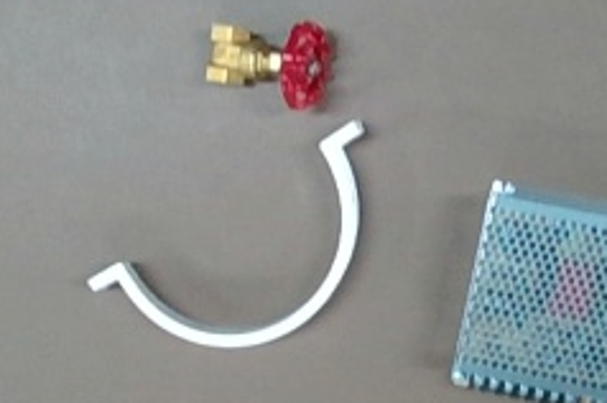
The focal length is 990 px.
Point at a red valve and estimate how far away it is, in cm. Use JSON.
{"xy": [309, 52], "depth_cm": 57.4}
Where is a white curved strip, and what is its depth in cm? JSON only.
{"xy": [123, 274], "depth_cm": 62.5}
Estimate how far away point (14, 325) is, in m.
0.662
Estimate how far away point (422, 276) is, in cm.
62.9
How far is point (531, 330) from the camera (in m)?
0.591
